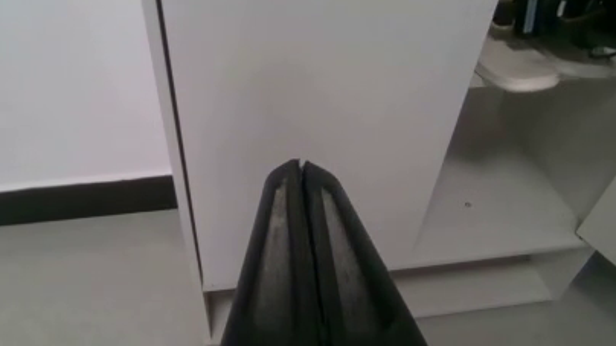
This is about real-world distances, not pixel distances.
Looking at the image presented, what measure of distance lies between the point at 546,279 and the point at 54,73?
0.61 m

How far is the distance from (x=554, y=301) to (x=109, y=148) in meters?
0.56

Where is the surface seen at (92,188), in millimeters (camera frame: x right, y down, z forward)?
(-261, 18, 572)

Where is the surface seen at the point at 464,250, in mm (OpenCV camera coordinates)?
(155, 78, 505)

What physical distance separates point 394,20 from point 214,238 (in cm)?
20.8

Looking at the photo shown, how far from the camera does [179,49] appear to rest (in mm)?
272

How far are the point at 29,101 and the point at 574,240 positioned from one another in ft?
1.92

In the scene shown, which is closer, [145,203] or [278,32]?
[278,32]

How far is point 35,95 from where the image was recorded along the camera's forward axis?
49.1 cm

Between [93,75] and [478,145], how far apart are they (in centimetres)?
43.6

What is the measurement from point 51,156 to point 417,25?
435mm

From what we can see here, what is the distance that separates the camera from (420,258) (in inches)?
19.26

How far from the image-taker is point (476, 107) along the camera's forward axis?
0.64 m

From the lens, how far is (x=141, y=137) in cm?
55.0

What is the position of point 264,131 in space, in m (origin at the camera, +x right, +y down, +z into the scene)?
(-0.030, -0.027, 0.326)

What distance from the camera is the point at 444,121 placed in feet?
1.17

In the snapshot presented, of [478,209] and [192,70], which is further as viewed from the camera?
[478,209]

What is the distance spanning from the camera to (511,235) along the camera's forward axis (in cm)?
52.4

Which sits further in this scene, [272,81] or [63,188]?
[63,188]

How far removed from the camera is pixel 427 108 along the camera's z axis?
34.6cm

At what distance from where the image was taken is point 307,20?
28.0 centimetres
